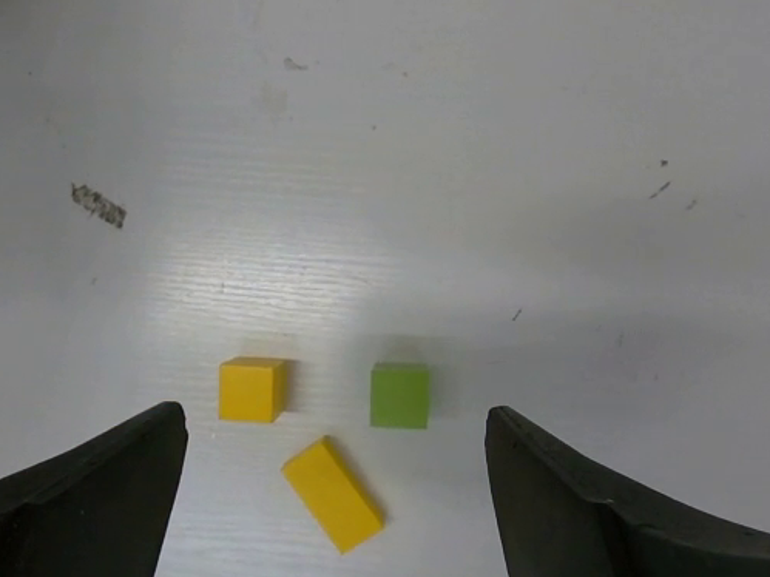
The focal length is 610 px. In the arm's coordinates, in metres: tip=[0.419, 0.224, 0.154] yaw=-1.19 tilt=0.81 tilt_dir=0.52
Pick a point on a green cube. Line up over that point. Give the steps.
Green cube: at (400, 397)
Going straight down, the gripper lands at: (382, 367)
Gap right in the image: about 0.008 m
Gap up in the image: about -0.013 m
Image right, in the arm's axes = (cos(yaw), sin(yaw)) = (cos(-1.19), sin(-1.19)) = (0.372, -0.928)
Image up, in the arm's axes = (-sin(yaw), cos(yaw)) = (0.928, 0.372)
Move = gap right * image right + gap up * image up = 0.008 * (0.372, -0.928) + (-0.013) * (0.928, 0.372) = (-0.009, -0.012) m
Goal = tip + move = (0.419, 0.224) + (-0.009, -0.012) = (0.410, 0.212) m
Distance to move = sqrt((-0.009)^2 + (-0.012)^2) = 0.015 m
Lined up already (within 0.02 m)? 0.015 < 0.02, so yes
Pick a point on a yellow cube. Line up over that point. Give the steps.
Yellow cube: at (253, 389)
Going straight down, the gripper lands at: (382, 367)
Gap right in the image: about -0.057 m
Gap up in the image: about -0.011 m
Image right, in the arm's axes = (cos(yaw), sin(yaw)) = (cos(-1.19), sin(-1.19)) = (0.372, -0.928)
Image up, in the arm's axes = (-sin(yaw), cos(yaw)) = (0.928, 0.372)
Move = gap right * image right + gap up * image up = -0.057 * (0.372, -0.928) + (-0.011) * (0.928, 0.372) = (-0.031, 0.049) m
Goal = tip + move = (0.419, 0.224) + (-0.031, 0.049) = (0.388, 0.273) m
Distance to move = sqrt((-0.031)^2 + 0.049^2) = 0.058 m
Lined up already (within 0.02 m)? 0.058 >= 0.02, so no
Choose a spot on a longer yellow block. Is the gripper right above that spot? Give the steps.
Longer yellow block: at (330, 496)
Going straight down, the gripper lands at: (382, 367)
Gap right in the image: about -0.026 m
Gap up in the image: about -0.062 m
Image right, in the arm's axes = (cos(yaw), sin(yaw)) = (cos(-1.19), sin(-1.19)) = (0.372, -0.928)
Image up, in the arm's axes = (-sin(yaw), cos(yaw)) = (0.928, 0.372)
Move = gap right * image right + gap up * image up = -0.026 * (0.372, -0.928) + (-0.062) * (0.928, 0.372) = (-0.067, 0.001) m
Goal = tip + move = (0.419, 0.224) + (-0.067, 0.001) = (0.352, 0.225) m
Distance to move = sqrt((-0.067)^2 + 0.001^2) = 0.067 m
Lined up (within 0.02 m)? 0.067 >= 0.02, so no
